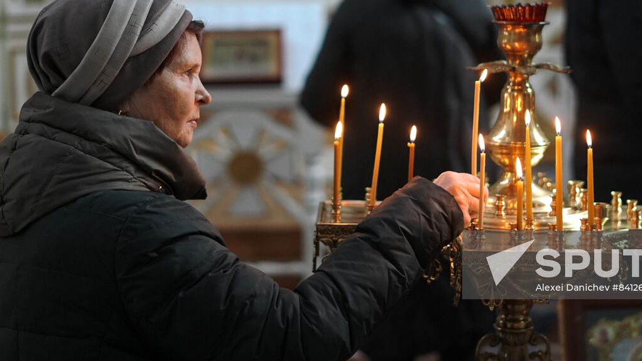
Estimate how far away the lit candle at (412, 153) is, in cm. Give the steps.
Edge pixels: (414, 125), (409, 180)
Actual span ≈ 8.3 cm
Span in the image = √((414 - 409)² + (180 - 125)²) = 55 px
Focal length ≈ 1040 px
Depth = focal length × actual span / span in the image = 1040 × 8.3 / 55 = 156.9 cm
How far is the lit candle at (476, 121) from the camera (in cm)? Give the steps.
Edge pixels: (483, 69), (471, 173)
Actual span ≈ 14.7 cm
Span in the image = √((483 - 471)² + (173 - 69)²) = 105 px
Depth = focal length × actual span / span in the image = 1040 × 14.7 / 105 = 145.6 cm
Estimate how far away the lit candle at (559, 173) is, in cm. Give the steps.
Edge pixels: (558, 117), (559, 230)
Actual span ≈ 15.2 cm
Span in the image = √((559 - 558)² + (230 - 117)²) = 113 px
Depth = focal length × actual span / span in the image = 1040 × 15.2 / 113 = 139.9 cm
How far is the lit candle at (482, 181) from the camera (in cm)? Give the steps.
Edge pixels: (482, 135), (482, 229)
Actual span ≈ 13.0 cm
Span in the image = 229 - 135 = 94 px
Depth = focal length × actual span / span in the image = 1040 × 13.0 / 94 = 143.8 cm
